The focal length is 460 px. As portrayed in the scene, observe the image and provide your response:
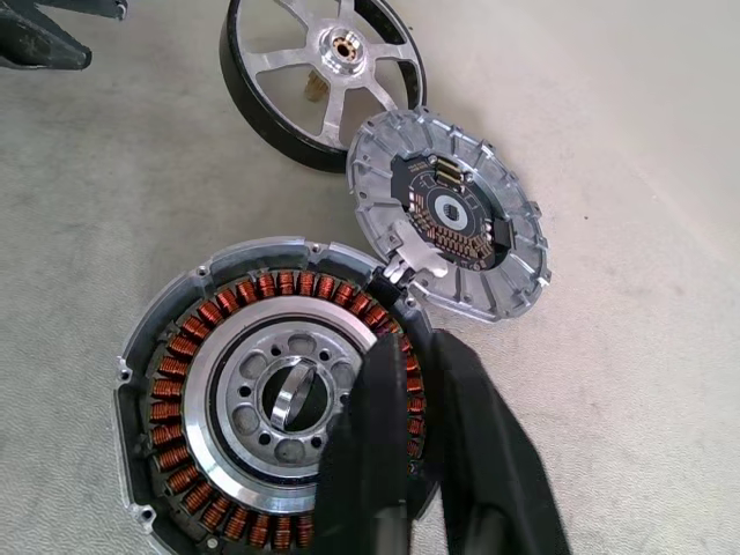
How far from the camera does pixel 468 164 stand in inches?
7.55

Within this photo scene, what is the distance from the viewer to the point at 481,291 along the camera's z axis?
157mm

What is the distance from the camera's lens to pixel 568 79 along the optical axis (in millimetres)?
250

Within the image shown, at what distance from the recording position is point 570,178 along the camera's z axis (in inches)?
8.60

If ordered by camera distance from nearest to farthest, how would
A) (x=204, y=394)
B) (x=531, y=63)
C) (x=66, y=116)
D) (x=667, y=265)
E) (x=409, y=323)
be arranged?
(x=204, y=394), (x=409, y=323), (x=66, y=116), (x=667, y=265), (x=531, y=63)

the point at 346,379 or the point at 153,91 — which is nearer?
the point at 346,379

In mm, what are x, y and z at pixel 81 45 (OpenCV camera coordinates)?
(-82, -64, 127)

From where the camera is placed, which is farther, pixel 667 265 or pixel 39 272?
pixel 667 265

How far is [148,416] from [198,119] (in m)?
0.118

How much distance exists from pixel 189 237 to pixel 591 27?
26.9cm

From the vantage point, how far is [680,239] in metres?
0.220

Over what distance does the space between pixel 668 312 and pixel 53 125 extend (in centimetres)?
25.9

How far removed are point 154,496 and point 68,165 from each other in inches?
4.72

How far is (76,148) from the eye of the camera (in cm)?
16.5

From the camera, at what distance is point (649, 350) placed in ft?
0.618

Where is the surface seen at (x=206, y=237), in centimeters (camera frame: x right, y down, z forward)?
(-5.9, -1.2, 16.3)

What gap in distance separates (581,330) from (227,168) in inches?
6.06

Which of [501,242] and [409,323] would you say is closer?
[409,323]

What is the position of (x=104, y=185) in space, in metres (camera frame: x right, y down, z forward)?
(-0.095, -0.031, 0.162)

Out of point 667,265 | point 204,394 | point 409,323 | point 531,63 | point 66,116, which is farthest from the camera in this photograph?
point 531,63

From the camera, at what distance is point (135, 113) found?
0.176m

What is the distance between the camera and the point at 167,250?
0.158m
